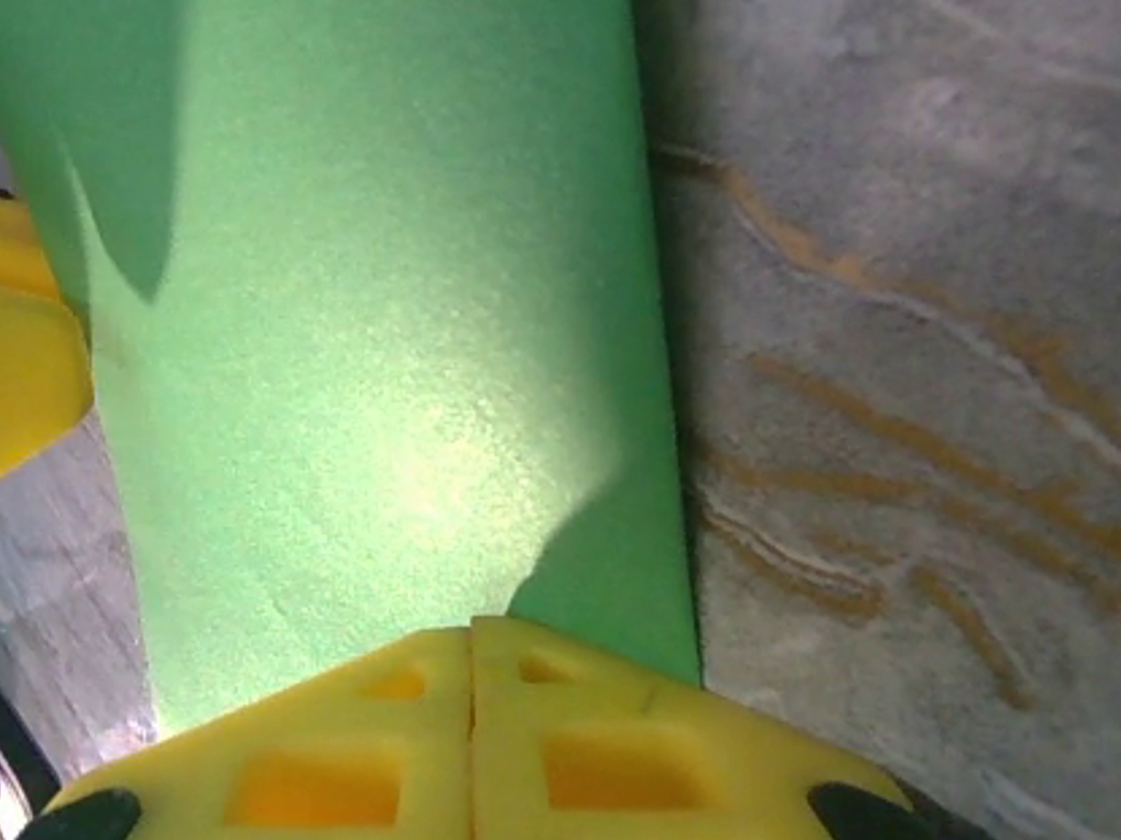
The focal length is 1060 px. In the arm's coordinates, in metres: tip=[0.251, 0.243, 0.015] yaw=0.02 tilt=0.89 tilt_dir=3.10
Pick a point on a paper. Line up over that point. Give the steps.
Paper: at (328, 168)
Spot straight below the gripper: (508, 654)
Error right in the image ≈ -0.014 m
Error up in the image ≈ 0.044 m
Image right, in the arm's axes = (cos(yaw), sin(yaw)) = (cos(0.02), sin(0.02)) = (1.000, 0.020)
Image up, in the arm's axes = (-sin(yaw), cos(yaw)) = (-0.020, 1.000)
Move = error right × image right + error up × image up = -0.014 × (1.000, 0.020) + 0.044 × (-0.020, 1.000) = (-0.015, 0.044) m
New position = tip + move = (0.251, 0.243) + (-0.015, 0.044) = (0.236, 0.287) m
Length of the move = √((-0.015)² + 0.044²) = 0.046 m
Lined up before moving (within 0.02 m)? 0.046 ≥ 0.02, so no
